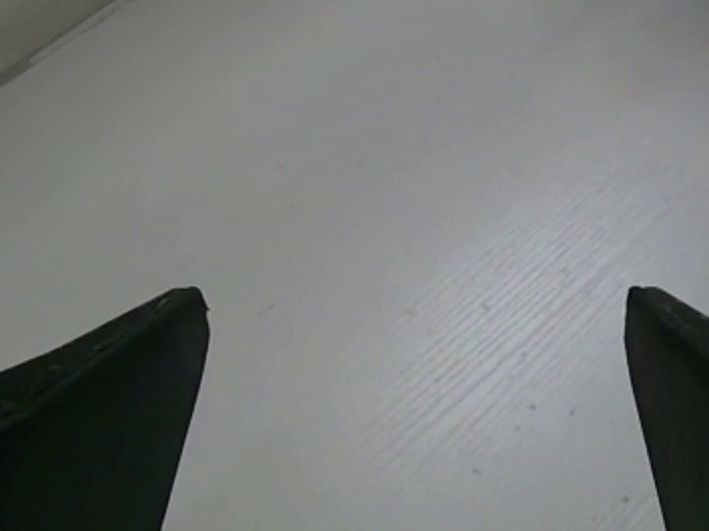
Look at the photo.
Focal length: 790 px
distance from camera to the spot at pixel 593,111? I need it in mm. It's 480 millimetres away.
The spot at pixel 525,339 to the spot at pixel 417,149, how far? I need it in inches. ~5.6 inches
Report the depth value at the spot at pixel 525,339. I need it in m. Maybe 0.419 metres.
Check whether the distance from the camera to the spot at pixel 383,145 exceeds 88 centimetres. no
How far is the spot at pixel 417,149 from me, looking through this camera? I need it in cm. Roughly 48.8 centimetres.
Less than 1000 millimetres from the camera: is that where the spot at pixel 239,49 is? yes
